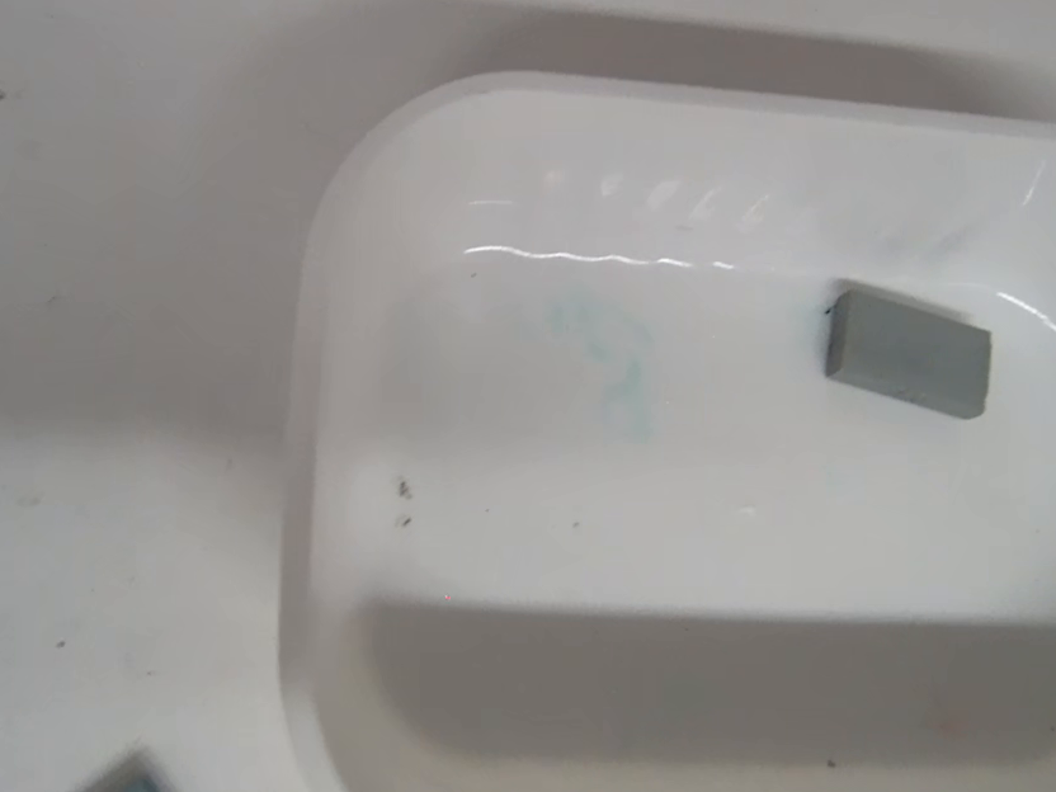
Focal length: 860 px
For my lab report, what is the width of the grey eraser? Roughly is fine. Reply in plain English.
About 1 in.

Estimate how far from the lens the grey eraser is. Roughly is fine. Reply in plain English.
It's about 10 in away.

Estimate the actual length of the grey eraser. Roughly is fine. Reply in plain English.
Somewhere around 2 in.

